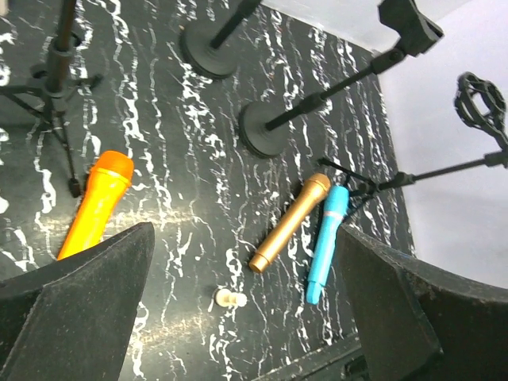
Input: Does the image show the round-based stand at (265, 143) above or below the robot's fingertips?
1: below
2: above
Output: 2
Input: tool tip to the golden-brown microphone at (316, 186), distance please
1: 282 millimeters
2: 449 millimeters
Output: 2
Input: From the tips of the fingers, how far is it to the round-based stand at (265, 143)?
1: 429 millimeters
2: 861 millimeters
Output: 1
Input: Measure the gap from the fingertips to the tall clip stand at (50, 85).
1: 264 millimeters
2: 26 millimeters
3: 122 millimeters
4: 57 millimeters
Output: 1
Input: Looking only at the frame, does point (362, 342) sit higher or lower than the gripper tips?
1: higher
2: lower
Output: 2
